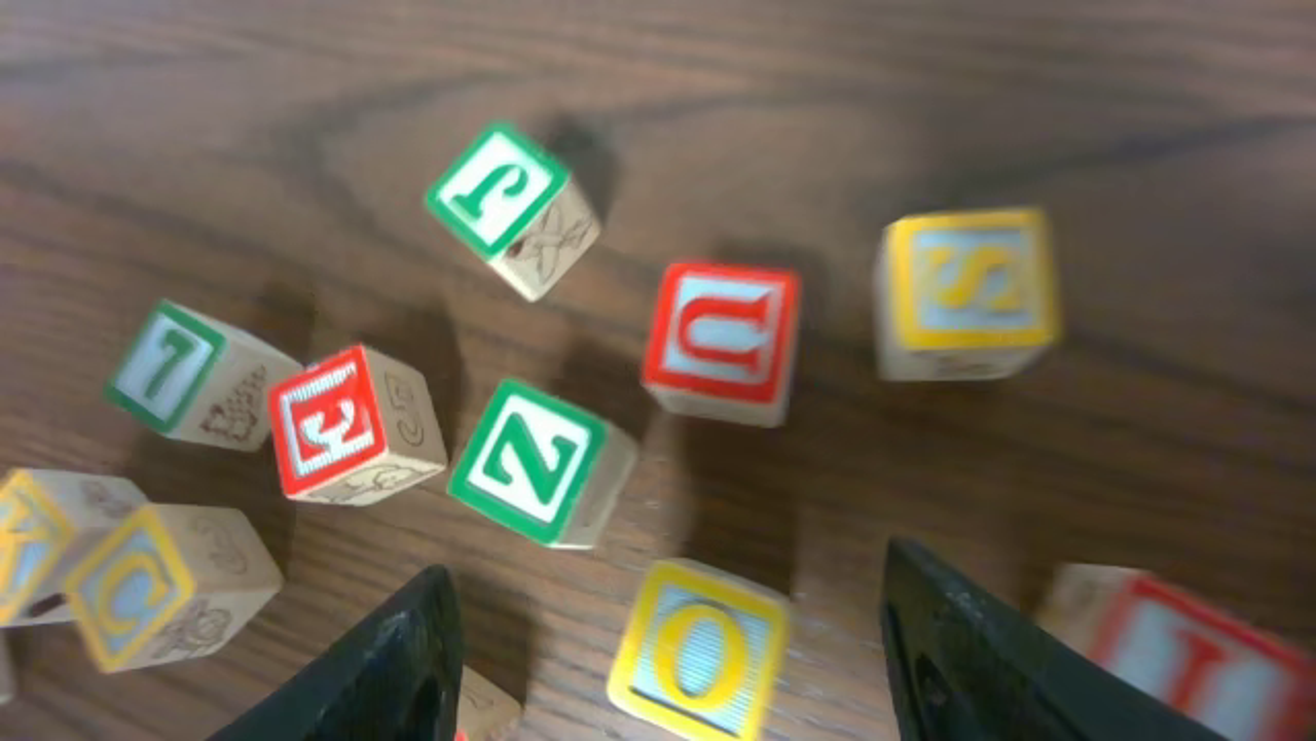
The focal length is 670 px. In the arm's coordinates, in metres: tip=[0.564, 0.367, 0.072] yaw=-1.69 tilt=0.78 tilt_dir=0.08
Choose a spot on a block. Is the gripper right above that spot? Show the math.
Block: pixel (706, 639)
Where the gripper would land: (691, 608)
Error right in the picture ≈ 0.003 m
Error up in the picture ≈ -0.006 m
Picture right, in the arm's axes = (cos(yaw), sin(yaw)) = (cos(-1.69), sin(-1.69)) = (-0.119, -0.993)
Picture up, in the arm's axes = (-sin(yaw), cos(yaw)) = (0.993, -0.119)
Move = error right × picture right + error up × picture up = 0.003 × (-0.119, -0.993) + (-0.006) × (0.993, -0.119) = (-0.006, -0.002) m
Goal = tip + move = (0.564, 0.367) + (-0.006, -0.002) = (0.558, 0.365) m
Distance to move = √((-0.006)² + (-0.002)²) = 0.006 m
Lined up (within 0.02 m)? 0.006 < 0.02, so yes
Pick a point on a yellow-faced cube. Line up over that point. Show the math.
Yellow-faced cube: pixel (175, 579)
Where the gripper would land: (691, 608)
Error right in the picture ≈ -0.125 m
Error up in the picture ≈ 0.005 m
Picture right, in the arm's axes = (cos(yaw), sin(yaw)) = (cos(-1.69), sin(-1.69)) = (-0.119, -0.993)
Picture up, in the arm's axes = (-sin(yaw), cos(yaw)) = (0.993, -0.119)
Move = error right × picture right + error up × picture up = -0.125 × (-0.119, -0.993) + 0.005 × (0.993, -0.119) = (0.020, 0.124) m
Goal = tip + move = (0.564, 0.367) + (0.020, 0.124) = (0.584, 0.491) m
Distance to move = √(0.020² + 0.124²) = 0.126 m
Lined up before moving (within 0.02 m)? 0.126 ≥ 0.02, so no
